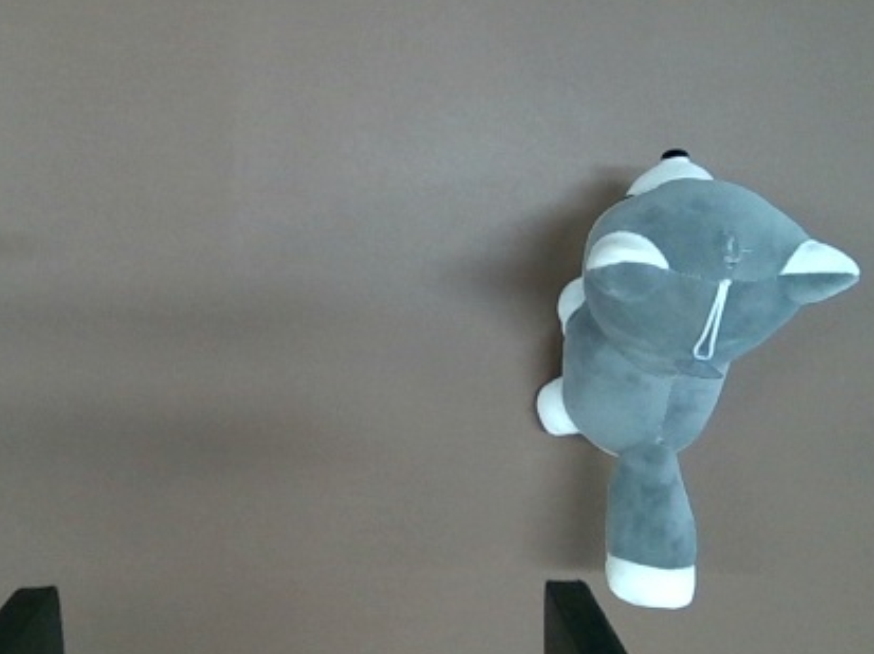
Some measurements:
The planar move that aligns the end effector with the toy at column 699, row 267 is 18.9 cm to the right and 4.5 cm up.
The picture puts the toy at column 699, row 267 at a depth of 42.2 cm.
